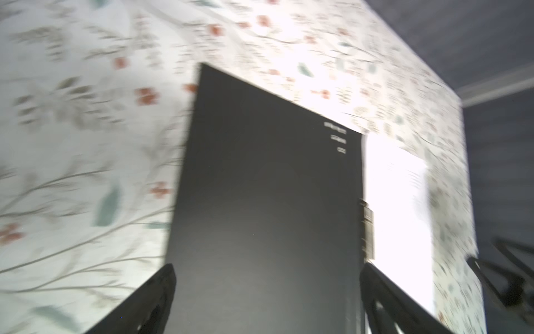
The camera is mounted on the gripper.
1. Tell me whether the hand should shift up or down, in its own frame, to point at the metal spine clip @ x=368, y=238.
down
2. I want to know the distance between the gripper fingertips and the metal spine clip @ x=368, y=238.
25.6 centimeters
